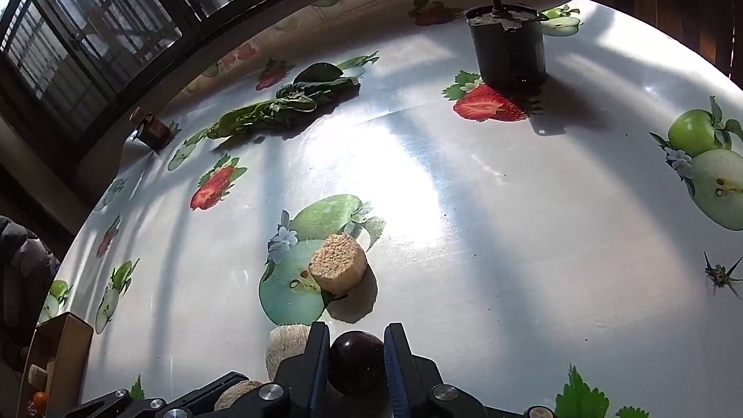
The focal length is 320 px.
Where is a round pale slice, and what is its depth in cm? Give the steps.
Position in the image: (339, 264)
Edge pixels: (316, 281), (360, 247)
Span in the image = √((360 − 316)² + (281 − 247)²) = 56 px
Real span ≈ 2.7 cm
Depth = focal length × real span ÷ span in the image = 320 × 2.7 ÷ 56 = 15.4 cm
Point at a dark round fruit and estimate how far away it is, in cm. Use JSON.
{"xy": [356, 355], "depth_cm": 11.2}
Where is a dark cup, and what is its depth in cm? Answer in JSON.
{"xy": [511, 54], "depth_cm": 17.2}
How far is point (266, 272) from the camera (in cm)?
18.8
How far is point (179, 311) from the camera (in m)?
0.20
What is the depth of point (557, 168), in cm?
14.5
